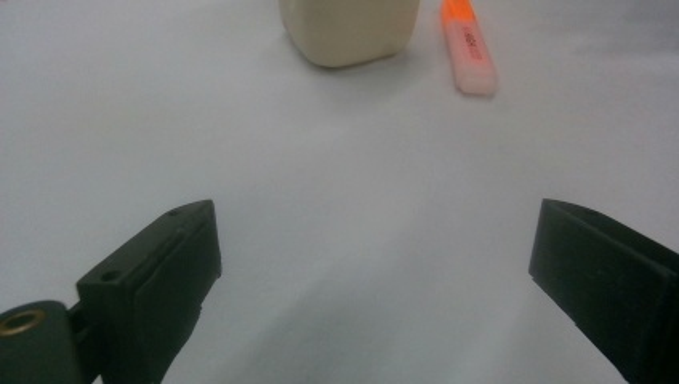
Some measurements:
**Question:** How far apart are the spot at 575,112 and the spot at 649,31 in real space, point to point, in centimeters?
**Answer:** Roughly 15.2 cm in a straight line.

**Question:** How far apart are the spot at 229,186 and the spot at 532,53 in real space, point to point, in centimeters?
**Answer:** Roughly 24.2 cm in a straight line.

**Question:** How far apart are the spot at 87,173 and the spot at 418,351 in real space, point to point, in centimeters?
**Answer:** Roughly 18.0 cm in a straight line.

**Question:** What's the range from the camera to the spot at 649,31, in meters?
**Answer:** Estimated at 0.287 m.

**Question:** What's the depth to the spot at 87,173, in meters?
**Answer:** It's roughly 0.177 m from the lens.

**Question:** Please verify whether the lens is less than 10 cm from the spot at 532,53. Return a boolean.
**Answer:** false

